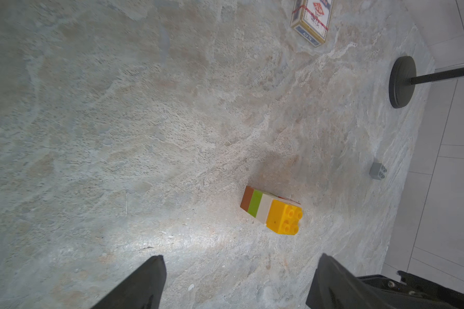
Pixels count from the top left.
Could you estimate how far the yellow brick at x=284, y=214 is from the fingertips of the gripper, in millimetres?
100
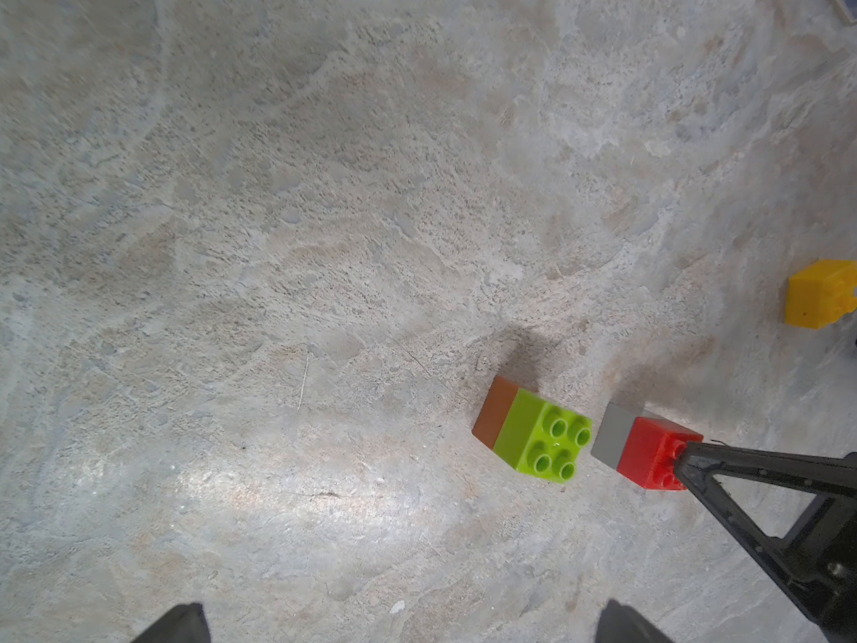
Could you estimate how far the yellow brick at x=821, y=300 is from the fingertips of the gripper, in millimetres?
320
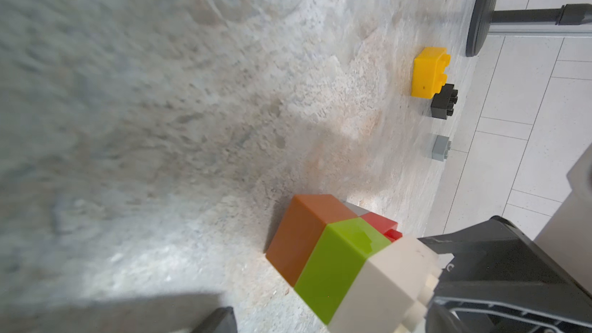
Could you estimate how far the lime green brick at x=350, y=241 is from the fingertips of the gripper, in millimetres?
32
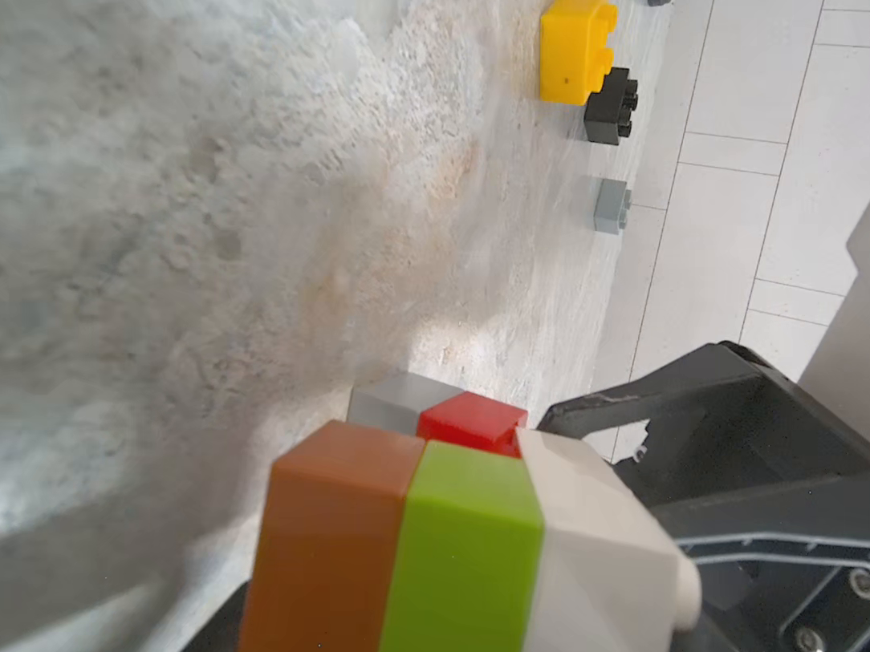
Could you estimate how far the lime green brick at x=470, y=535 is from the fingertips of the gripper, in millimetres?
37
